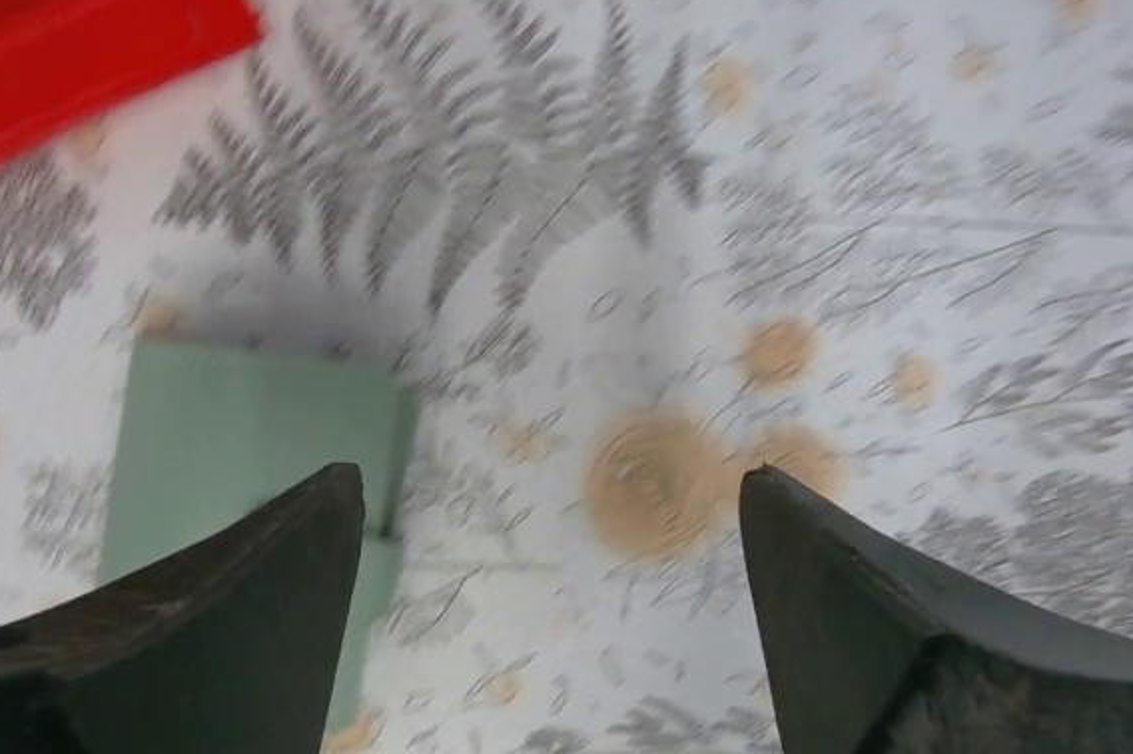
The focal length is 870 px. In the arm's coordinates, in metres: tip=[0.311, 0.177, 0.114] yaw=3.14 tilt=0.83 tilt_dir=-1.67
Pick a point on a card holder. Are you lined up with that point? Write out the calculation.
Card holder: pixel (230, 451)
Spot straight below the gripper: (517, 422)
Gap right in the picture ≈ -0.082 m
Gap up in the picture ≈ -0.006 m
Picture right, in the arm's axes = (cos(yaw), sin(yaw)) = (cos(3.14), sin(3.14)) = (-1.000, 0.002)
Picture up, in the arm's axes = (-sin(yaw), cos(yaw)) = (-0.002, -1.000)
Move = gap right · picture right + gap up · picture up = -0.082 · (-1.000, 0.002) + (-0.006) · (-0.002, -1.000) = (0.082, 0.006) m
Target = tip + move = (0.311, 0.177) + (0.082, 0.006) = (0.393, 0.183) m
Length of the move = √(0.082² + 0.006²) = 0.082 m
Lined up (within 0.02 m)? 0.082 ≥ 0.02, so no
